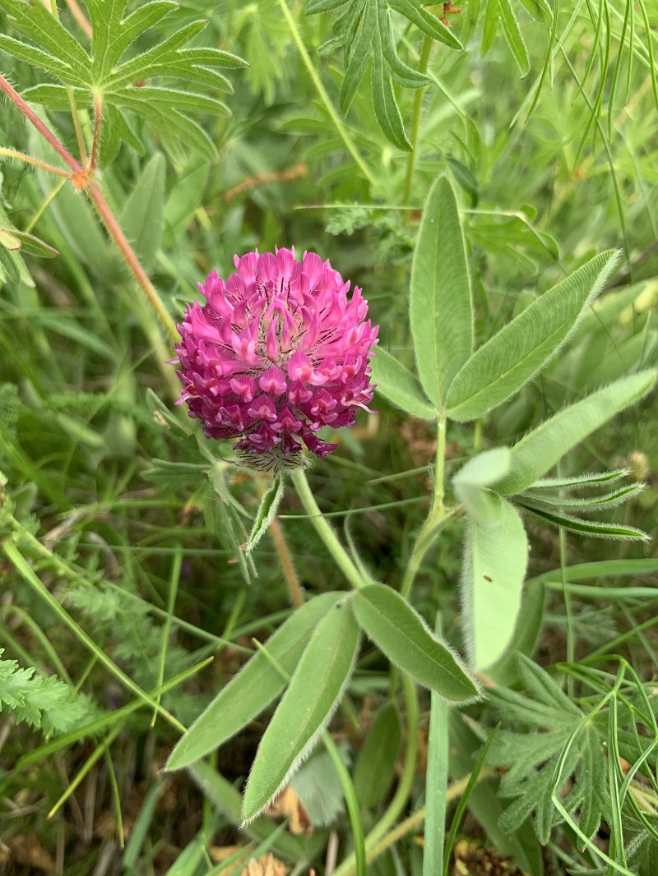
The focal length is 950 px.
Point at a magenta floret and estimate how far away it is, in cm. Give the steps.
Pixel: (275, 354)
Edges: (234, 445), (319, 257)
Span in the image = sqrt((319 - 234)**2 + (445 - 257)**2) = 206 px
True span ~ 2.9 cm
Depth = focal length * true span / span in the image = 950 * 2.9 / 206 = 13.4 cm
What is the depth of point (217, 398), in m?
0.131
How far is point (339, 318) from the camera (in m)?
0.134
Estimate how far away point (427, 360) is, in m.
0.151
